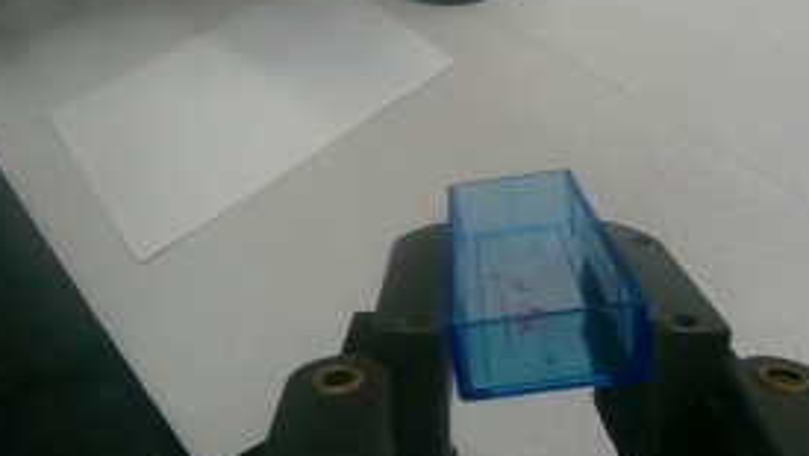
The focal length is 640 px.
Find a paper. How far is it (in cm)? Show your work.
Location: (207, 122)
Edges: (94, 189), (383, 13)
Size in the image = sqrt((383 - 94)**2 + (189 - 13)**2) = 338 px
Real size ~ 14.5 cm
Depth = focal length * real size / size in the image = 640 * 14.5 / 338 = 27.5 cm
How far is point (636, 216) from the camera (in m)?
0.221
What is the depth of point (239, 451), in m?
0.188
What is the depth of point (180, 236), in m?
0.235
